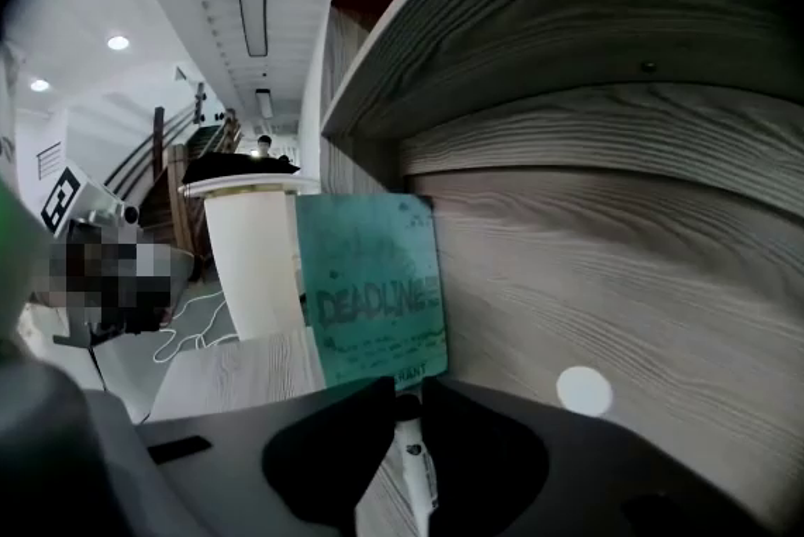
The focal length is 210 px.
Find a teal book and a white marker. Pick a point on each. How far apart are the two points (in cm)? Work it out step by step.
Teal book: at (372, 289), depth: about 24.1 cm
White marker: at (411, 460), depth: about 9.5 cm
Difference in the image plane: about 9.6 cm
Depth difference = 24.1 - 9.5 = 14.6 cm
Distance = sqrt(difference in the image plane^2 + depth difference^2) = sqrt(9.6^2 + 14.6^2) = 17.5 cm
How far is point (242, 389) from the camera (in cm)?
24.1
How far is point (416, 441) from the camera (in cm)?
9.6
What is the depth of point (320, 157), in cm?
24.9
